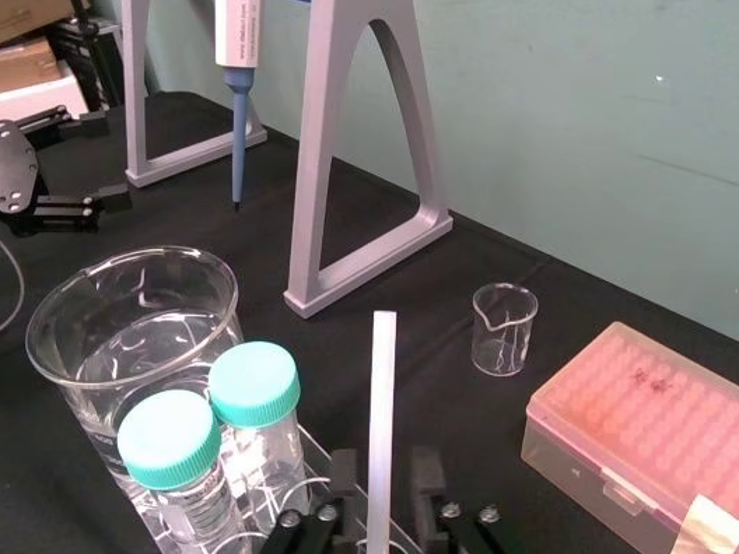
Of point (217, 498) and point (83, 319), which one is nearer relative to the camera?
point (217, 498)

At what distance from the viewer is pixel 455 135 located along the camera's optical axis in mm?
818

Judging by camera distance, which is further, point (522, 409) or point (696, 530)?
point (522, 409)

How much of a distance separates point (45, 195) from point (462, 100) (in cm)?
57.2

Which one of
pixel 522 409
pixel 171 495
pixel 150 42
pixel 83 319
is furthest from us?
pixel 150 42

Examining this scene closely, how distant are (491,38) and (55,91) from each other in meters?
1.29

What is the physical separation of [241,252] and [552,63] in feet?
1.43

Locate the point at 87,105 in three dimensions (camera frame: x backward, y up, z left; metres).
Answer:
(-1.642, 0.524, 0.861)

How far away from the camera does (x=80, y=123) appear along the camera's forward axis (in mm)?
394

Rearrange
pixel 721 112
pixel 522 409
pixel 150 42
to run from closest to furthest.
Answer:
pixel 522 409
pixel 721 112
pixel 150 42

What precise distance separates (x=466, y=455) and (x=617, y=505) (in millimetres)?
82

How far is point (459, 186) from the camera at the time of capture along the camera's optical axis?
2.834ft

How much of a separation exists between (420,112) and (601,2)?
0.33 metres

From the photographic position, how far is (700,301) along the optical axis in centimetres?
66.9

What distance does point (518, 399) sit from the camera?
0.35m

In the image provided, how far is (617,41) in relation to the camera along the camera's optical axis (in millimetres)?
588

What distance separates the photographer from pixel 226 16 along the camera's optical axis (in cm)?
34.7

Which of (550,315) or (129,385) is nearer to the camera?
(129,385)

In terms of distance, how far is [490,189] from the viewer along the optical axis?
82.0 cm

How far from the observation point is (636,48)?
0.58 m

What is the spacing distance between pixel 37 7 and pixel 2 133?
1465 mm

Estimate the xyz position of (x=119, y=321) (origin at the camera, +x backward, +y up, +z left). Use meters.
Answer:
(-0.288, -0.023, 0.133)

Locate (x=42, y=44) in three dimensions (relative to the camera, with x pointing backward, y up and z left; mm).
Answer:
(-1497, 653, 915)
